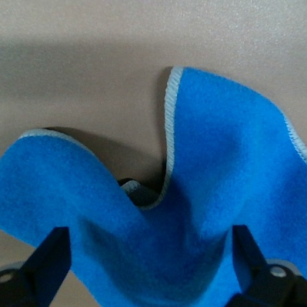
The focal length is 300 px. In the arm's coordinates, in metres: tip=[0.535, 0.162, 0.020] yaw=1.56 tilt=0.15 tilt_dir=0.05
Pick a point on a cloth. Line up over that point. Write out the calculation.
Cloth: at (231, 169)
Spot straight below the gripper: (152, 231)
Error right in the image ≈ 0.040 m
Error up in the image ≈ 0.043 m
Image right, in the arm's axes = (cos(yaw), sin(yaw)) = (cos(1.56), sin(1.56)) = (0.011, 1.000)
Image up, in the arm's axes = (-sin(yaw), cos(yaw)) = (-1.000, 0.011)
Move = error right * image right + error up * image up = 0.040 * (0.011, 1.000) + 0.043 * (-1.000, 0.011) = (-0.043, 0.040) m
New position = tip + move = (0.535, 0.162) + (-0.043, 0.040) = (0.492, 0.202) m
Distance to move = sqrt((-0.043)^2 + 0.040^2) = 0.059 m
Lined up already (within 0.02 m)? 0.059 >= 0.02, so no
